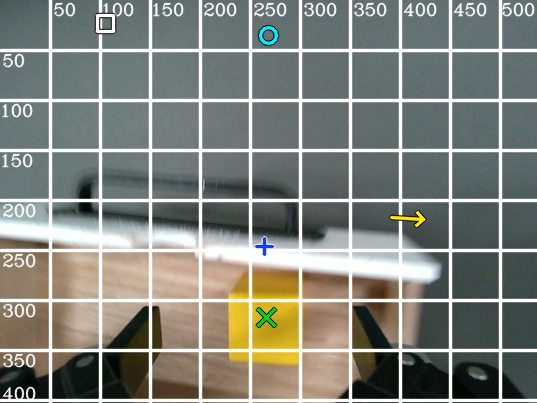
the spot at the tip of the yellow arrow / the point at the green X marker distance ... 0.237 m.
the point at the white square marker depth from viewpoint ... 0.364 m.
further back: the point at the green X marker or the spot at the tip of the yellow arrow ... The spot at the tip of the yellow arrow.
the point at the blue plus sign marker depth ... 0.201 m.
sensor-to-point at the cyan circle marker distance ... 0.348 m.
